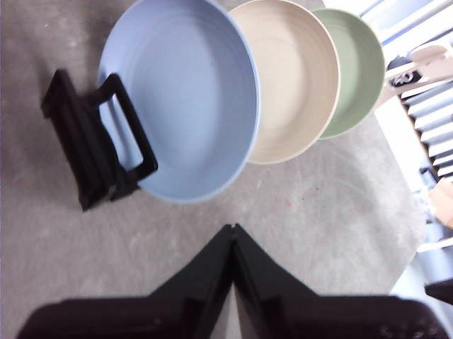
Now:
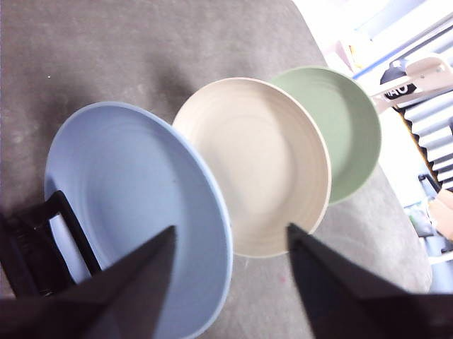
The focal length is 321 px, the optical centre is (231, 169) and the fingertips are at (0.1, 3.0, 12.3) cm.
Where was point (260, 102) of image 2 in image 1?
[283, 25]
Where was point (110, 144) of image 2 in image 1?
[161, 33]
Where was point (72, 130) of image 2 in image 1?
[131, 17]
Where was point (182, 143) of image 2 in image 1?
[233, 24]
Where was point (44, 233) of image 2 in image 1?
[96, 117]
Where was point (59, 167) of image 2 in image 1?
[113, 56]
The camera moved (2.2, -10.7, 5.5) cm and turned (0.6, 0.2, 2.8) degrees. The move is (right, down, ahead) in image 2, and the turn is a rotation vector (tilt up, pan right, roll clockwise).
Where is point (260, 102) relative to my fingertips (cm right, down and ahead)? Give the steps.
Same point in image 1: (283, 25)
Lens distortion: small
Without the rotation = (283, 25) rotated by (-0.6, -0.2, -2.8) degrees = (275, 27)
Parallax in y = 27 - 102 = -75 px
Pixels from centre = 27 - 169 = -142 px
Depth = (focal length · move down - pixels from centre · move ahead) / parallax = (321 · (-10.7) - (-142) · 5.5) / (-75) = (-3434.7 - (-781)) / (-75) = -2653.7 / (-75) = 35.4 cm
Right of the camera = (x - centre x) · depth / focal length = (260 - 231) · 35.4 / 321 = 3.2 cm
Down from the camera = (y - centre y) · depth / focal length = (102 - 169) · 35.4 / 321 = -7.4 cm
Offset = (right, down, depth) - fingertips = (3.2, -7.4, 35.4) - (0.1, 3.0, 12.3) = (3.1, -10.4, 23.1) cm
Between the fingers? no
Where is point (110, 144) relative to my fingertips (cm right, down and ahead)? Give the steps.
Same point in image 1: (161, 33)
Lens distortion: small
Without the rotation = (161, 33) rotated by (-0.6, -0.2, -2.8) degrees = (154, 40)
Parallax in y = 40 - 144 = -104 px
Pixels from centre = 40 - 169 = -129 px
Depth = (focal length · move down - pixels from centre · move ahead) / parallax = (321 · (-10.7) - (-129) · 5.5) / (-104) = (-3434.7 - (-709.5)) / (-104) = -2725.2 / (-104) = 26.2 cm
Right of the camera = (x - centre x) · depth / focal length = (110 - 231) · 26.2 / 321 = -9.9 cm
Down from the camera = (y - centre y) · depth / focal length = (144 - 169) · 26.2 / 321 = -2.0 cm
Offset = (right, down, depth) - fingertips = (-9.9, -2.0, 26.2) - (0.1, 3.0, 12.3) = (-10.0, -5.0, 13.9) cm
Between the fingers? no
